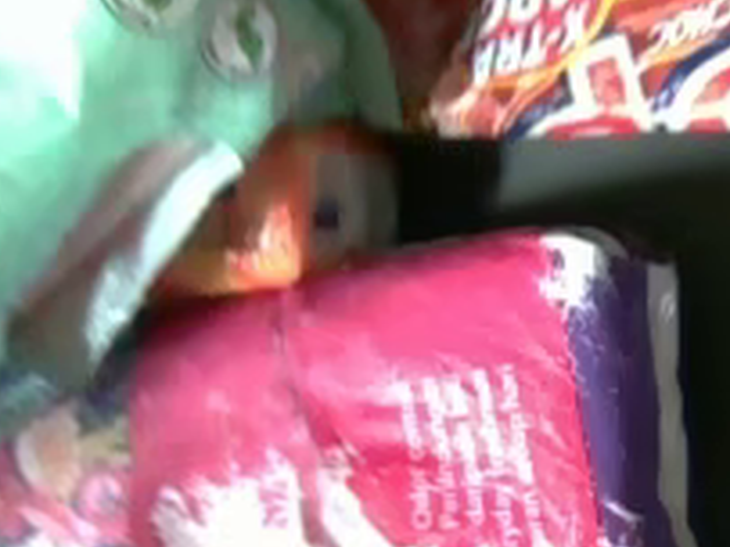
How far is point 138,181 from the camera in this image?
17.7cm

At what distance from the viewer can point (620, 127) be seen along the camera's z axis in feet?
0.628

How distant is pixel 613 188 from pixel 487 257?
0.170 feet

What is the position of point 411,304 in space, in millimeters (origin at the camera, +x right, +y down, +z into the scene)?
(8, 5, 185)

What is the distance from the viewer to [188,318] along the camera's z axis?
0.202m

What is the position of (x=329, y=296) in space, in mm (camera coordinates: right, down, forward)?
(-5, 4, 192)

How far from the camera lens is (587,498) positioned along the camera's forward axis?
17.3cm

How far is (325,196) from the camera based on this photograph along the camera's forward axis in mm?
199

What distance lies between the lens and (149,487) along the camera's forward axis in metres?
0.201

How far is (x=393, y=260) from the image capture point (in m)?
0.193

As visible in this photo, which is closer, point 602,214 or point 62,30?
point 62,30

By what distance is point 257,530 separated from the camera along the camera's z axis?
19.3 centimetres

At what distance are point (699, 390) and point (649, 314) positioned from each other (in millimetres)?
45

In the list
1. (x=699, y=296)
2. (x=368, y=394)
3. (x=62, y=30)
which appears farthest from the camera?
(x=699, y=296)

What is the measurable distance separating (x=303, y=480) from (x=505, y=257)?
48 millimetres

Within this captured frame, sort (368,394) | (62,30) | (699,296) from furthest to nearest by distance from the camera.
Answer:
(699,296), (368,394), (62,30)

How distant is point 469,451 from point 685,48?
0.072 meters

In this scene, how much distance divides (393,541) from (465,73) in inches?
3.20

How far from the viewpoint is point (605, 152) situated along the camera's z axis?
8.84 inches

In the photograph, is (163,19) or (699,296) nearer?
(163,19)

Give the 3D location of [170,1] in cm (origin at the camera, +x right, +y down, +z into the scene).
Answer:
(-2.5, -3.6, 16.7)

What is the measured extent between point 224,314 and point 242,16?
0.166ft
